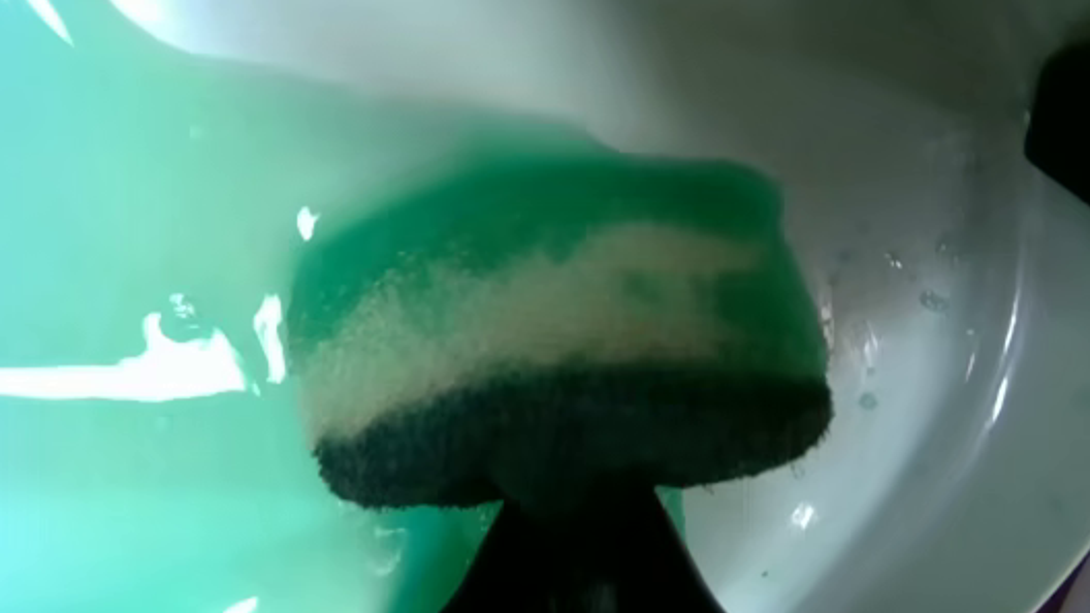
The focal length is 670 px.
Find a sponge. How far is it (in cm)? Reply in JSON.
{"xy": [556, 341], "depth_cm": 7.7}
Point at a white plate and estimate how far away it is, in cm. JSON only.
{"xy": [808, 34], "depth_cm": 7.7}
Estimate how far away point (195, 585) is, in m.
0.089
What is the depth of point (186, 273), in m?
0.073
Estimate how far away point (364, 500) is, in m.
0.087
